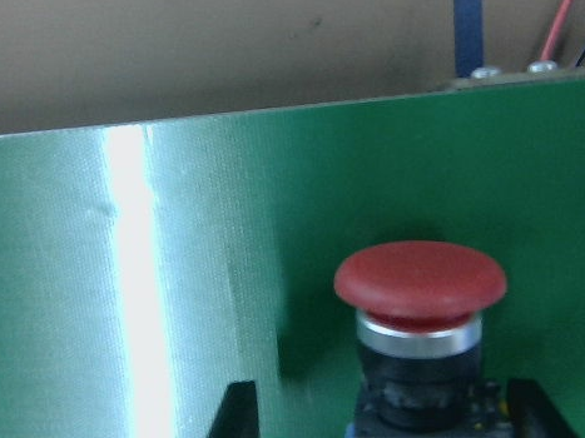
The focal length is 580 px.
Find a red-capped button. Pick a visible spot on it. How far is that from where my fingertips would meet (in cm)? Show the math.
Where the fingertips would meet: pixel (379, 407), depth ~ 16.0 cm
Red-capped button: pixel (414, 285), depth ~ 13.1 cm
Forward = object depth - fingertip depth = 13.1 - 16.0 = -2.9 cm
Right of the fingertips ~ 0.6 cm
Down from the fingertips ~ -3.8 cm
Straight-line distance = sqrt(forward**2 + right**2 + down**2) = sqrt((-2.9)**2 + 0.6**2 + (-3.8)**2) = 4.8 cm
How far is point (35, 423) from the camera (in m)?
0.173
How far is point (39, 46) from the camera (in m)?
0.229
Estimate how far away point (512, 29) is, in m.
0.213
